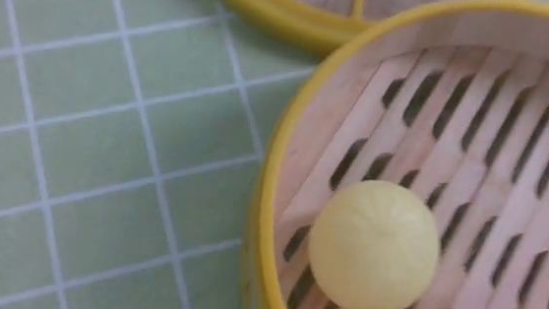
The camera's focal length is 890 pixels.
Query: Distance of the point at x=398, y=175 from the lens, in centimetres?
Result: 40 centimetres
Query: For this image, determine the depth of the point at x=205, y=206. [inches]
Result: 16 inches
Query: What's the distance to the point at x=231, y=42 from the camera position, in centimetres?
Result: 45 centimetres
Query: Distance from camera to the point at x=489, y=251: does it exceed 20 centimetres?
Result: Yes
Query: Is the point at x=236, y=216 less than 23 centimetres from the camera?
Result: No
